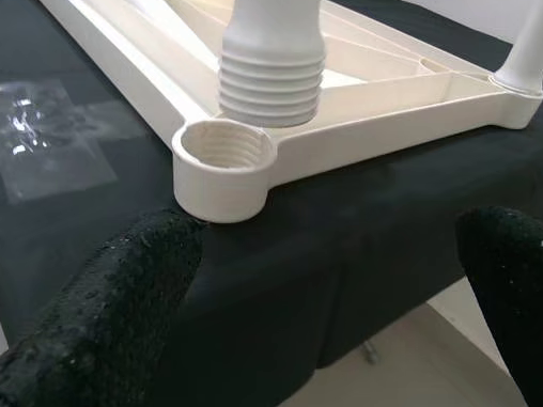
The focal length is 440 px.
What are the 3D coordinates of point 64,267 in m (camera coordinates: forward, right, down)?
(0.204, -0.093, 0.029)

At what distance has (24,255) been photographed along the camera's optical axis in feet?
0.68

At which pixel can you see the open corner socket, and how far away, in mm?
(223, 152), 246 mm

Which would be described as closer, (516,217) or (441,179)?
(516,217)

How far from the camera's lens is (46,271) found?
201mm

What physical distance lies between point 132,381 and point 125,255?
0.02 meters

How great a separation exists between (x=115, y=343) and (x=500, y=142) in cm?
41.1

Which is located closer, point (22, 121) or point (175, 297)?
point (175, 297)

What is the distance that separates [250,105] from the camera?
21.1 centimetres

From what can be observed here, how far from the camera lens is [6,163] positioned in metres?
0.26

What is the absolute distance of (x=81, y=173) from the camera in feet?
0.85

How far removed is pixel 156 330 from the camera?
78mm

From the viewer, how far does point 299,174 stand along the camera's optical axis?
0.934 feet

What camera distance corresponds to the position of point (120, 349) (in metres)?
0.07

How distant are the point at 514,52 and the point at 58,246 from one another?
0.42m

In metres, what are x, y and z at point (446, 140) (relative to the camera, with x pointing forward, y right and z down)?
(0.377, 0.154, -0.055)

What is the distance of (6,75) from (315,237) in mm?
275
